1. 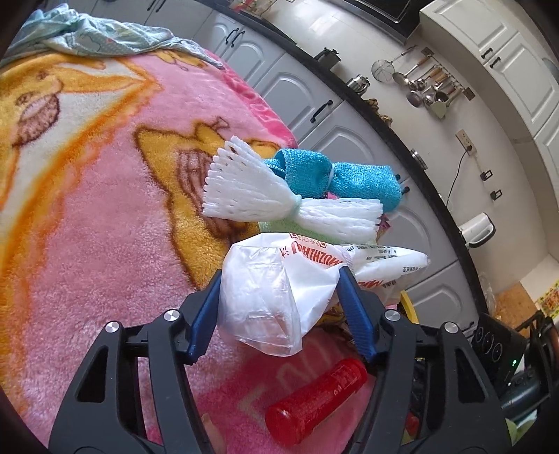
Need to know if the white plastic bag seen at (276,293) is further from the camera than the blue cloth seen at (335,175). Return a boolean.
False
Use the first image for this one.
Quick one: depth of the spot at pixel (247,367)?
About 111 millimeters from the camera.
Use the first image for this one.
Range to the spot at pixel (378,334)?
I'd say 68 millimeters.
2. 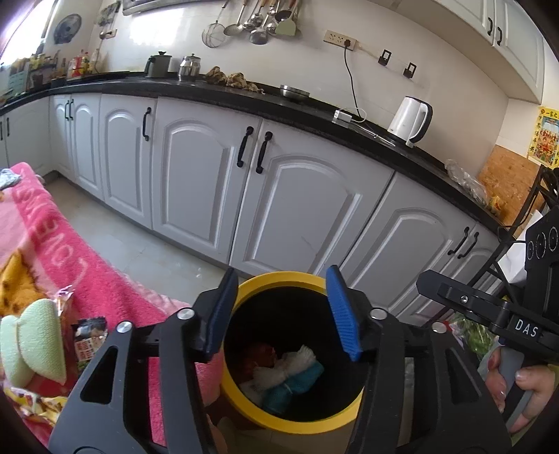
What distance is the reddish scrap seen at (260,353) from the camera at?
Looks like 436 millimeters.
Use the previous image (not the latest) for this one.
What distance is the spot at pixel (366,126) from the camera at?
Estimated at 723 millimeters.
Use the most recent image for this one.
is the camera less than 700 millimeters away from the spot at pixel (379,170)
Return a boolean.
True
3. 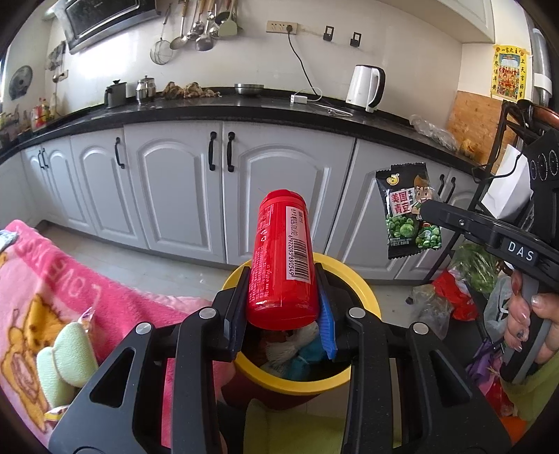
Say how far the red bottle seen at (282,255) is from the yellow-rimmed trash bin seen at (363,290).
My estimate is 323 millimeters.
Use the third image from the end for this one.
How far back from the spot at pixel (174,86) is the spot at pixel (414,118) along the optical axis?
Something like 783 millimeters.
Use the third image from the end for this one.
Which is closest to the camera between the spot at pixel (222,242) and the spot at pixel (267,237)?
The spot at pixel (267,237), I think.
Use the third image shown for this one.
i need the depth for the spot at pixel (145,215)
I'd say 790 millimeters.
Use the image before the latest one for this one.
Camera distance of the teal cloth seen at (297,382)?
I'd estimate 356 millimeters.
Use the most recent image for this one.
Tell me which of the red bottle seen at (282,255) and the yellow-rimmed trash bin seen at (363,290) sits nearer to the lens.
The red bottle, by the look of it.
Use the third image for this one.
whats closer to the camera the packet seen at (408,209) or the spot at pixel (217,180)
That would be the packet seen at (408,209).
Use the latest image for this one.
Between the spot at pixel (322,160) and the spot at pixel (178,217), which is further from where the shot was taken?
The spot at pixel (178,217) lies farther out.
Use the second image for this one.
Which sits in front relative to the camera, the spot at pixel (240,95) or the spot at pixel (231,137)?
The spot at pixel (240,95) is nearer the lens.
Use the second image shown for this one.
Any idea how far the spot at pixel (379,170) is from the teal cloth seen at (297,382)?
roughly 565 millimeters
